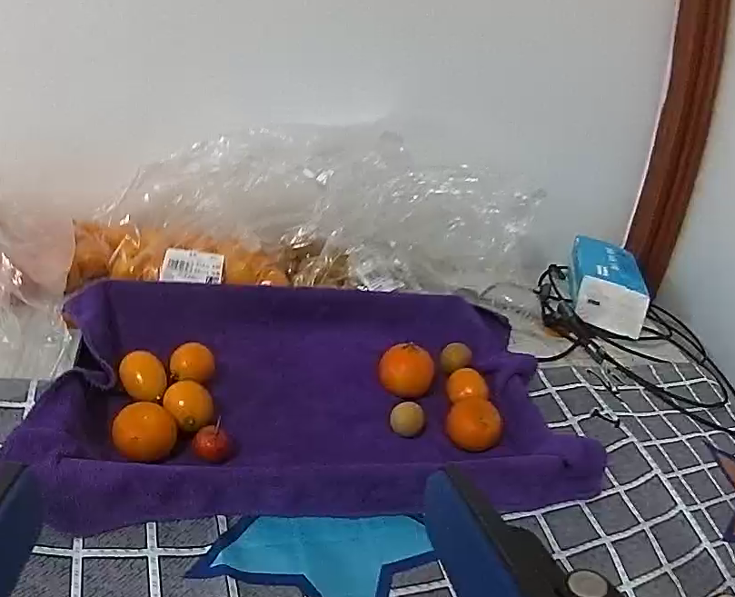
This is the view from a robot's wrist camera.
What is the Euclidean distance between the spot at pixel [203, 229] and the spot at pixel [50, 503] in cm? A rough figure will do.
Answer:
33 centimetres.
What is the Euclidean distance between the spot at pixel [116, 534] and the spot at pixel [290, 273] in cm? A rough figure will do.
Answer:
32 centimetres.
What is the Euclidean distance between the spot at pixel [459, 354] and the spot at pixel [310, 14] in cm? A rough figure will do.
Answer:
36 centimetres.
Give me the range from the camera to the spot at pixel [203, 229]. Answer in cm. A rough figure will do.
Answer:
52 centimetres.
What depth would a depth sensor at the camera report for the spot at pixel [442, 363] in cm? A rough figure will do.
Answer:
47 centimetres.
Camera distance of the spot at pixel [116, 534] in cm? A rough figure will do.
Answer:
27 centimetres.
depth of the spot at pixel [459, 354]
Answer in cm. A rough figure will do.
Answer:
46 centimetres.
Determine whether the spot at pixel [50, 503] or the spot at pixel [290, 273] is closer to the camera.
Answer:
The spot at pixel [50, 503].
